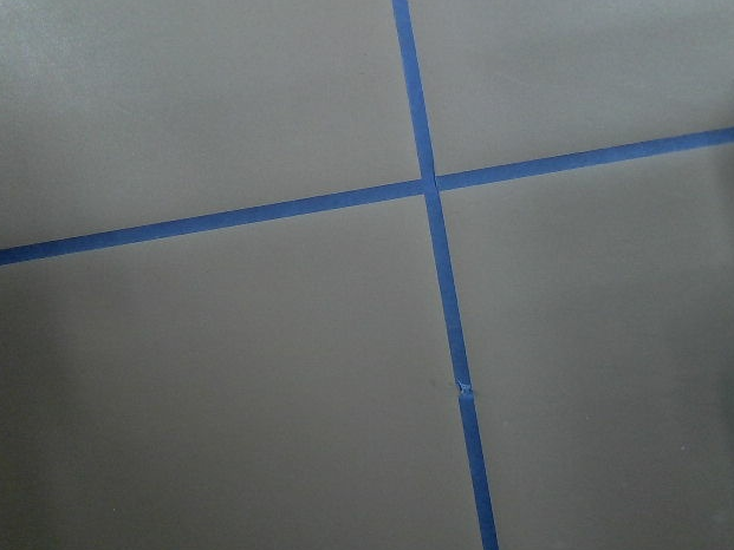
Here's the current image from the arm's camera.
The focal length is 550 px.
The estimated depth of point (471, 301) from the camera is three hundred fifty-five millimetres.
Point (472, 215) appears at a camera distance of three hundred fifty-five millimetres.
In this image, the depth of point (260, 370) is roughly three hundred fifty-five millimetres.
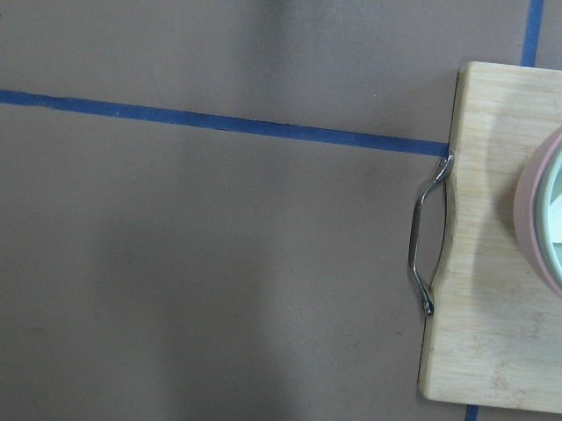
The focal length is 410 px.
The estimated depth of point (180, 65) from the camera is two hundred ninety-four millimetres.
Point (67, 246) appears at a camera distance of three hundred three millimetres.
In this image, the depth of point (193, 107) is roughly two hundred ninety-six millimetres.
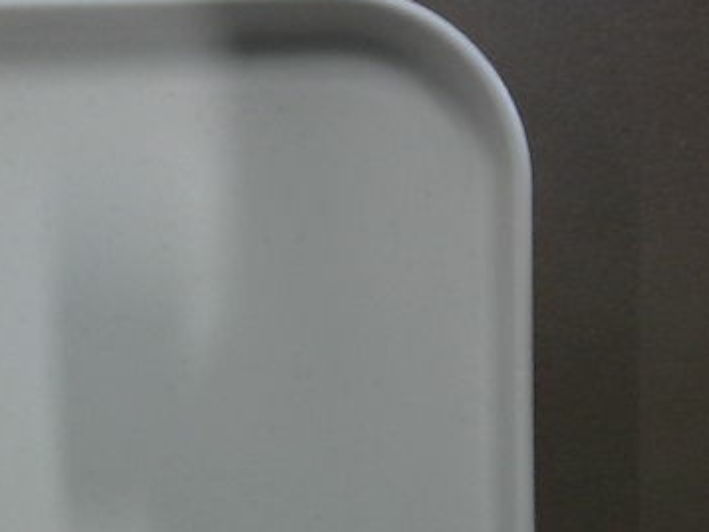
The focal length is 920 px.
The estimated depth of point (86, 183) from the camera is one hundred seventy-five millimetres.
Point (505, 225) appears at a camera distance of one hundred sixty-nine millimetres.
In this image, the depth of point (288, 225) is roughly one hundred seventy-two millimetres.
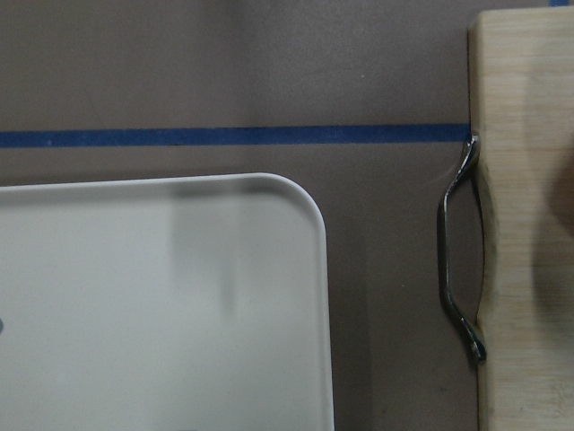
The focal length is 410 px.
The estimated depth of point (181, 381) from the camera is two hundred thirty-three millimetres.
Point (351, 17) appears at a camera distance of two hundred thirty-three millimetres.
In this image, the depth of point (347, 89) is roughly two hundred thirty-one millimetres.
